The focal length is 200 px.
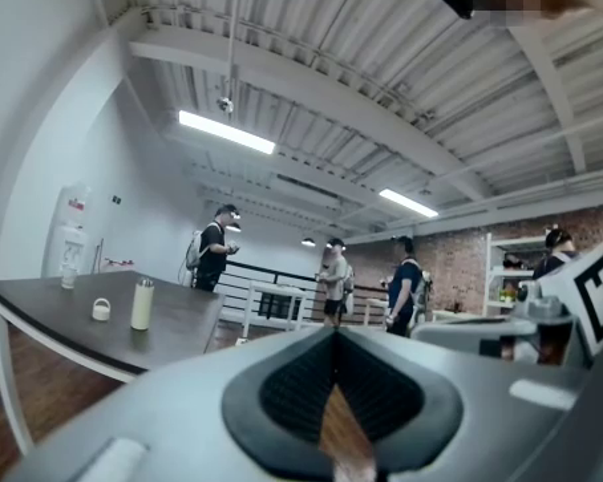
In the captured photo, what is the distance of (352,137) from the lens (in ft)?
8.155

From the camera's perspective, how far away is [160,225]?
157.62 inches

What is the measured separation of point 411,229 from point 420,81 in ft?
11.629

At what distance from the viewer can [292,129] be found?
264.1cm

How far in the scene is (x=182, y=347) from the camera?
0.542 metres

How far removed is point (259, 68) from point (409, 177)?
280.3 centimetres

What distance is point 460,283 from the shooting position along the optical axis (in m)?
2.916

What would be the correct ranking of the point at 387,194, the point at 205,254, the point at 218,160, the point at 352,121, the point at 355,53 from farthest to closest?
1. the point at 218,160
2. the point at 387,194
3. the point at 205,254
4. the point at 352,121
5. the point at 355,53

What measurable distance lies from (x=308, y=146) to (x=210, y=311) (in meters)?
2.750

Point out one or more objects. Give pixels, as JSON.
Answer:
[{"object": "bottle", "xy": [144, 304]}]

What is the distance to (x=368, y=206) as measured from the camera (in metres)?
3.892

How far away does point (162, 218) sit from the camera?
159.00 inches

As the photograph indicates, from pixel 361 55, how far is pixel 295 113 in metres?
1.147

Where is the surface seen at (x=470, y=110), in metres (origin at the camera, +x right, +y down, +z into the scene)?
(1.750, -1.389, 1.421)

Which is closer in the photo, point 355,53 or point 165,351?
point 165,351

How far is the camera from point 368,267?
541.3cm

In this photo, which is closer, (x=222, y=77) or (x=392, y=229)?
(x=222, y=77)

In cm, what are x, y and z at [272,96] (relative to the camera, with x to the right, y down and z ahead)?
(-38.6, -172.0, 208.2)
